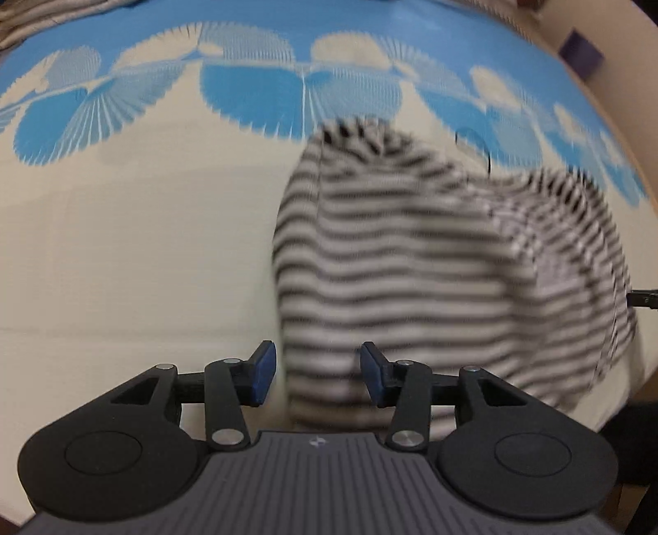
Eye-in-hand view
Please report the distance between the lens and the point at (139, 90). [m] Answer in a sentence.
The depth is 0.235 m.
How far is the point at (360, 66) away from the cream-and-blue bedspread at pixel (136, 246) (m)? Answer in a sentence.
I'd say 0.331 m.
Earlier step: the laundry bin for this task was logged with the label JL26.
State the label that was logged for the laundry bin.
JL26
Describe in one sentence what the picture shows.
A striped piece of fabric lies on a cream and blue patterned cover, with a dark two-fingered gripper in the foreground.
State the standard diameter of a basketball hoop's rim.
18 inches (about 46 cm)
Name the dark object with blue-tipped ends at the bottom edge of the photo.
A robot gripper
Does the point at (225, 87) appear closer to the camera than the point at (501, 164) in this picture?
Yes
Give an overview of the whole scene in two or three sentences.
The view looks down over a cream cover with a blue band and fan-like shapes near the far side. A crumpled cloth with dark and light stripes rests on it, right of centre. A black and grey gripper with two fingers reaches in from the bottom.
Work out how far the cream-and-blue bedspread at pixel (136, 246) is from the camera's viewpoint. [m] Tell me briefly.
About 0.185 m from the camera.
